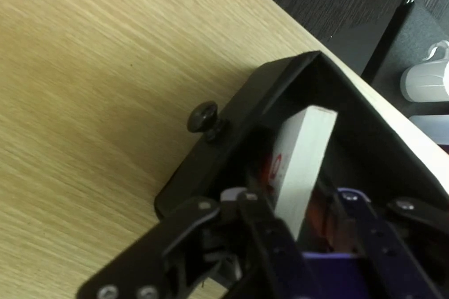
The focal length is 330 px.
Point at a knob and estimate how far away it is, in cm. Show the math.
Location: (203, 123)
Edges: (194, 109), (221, 132)
Size in the image = √((221 - 194)² + (132 - 109)²) = 35 px
Actual size ≈ 2.2 cm
Depth = focal length × actual size / size in the image = 330 × 2.2 / 35 = 20.7 cm
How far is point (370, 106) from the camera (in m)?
0.205
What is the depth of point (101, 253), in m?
0.217
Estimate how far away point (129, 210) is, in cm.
22.2
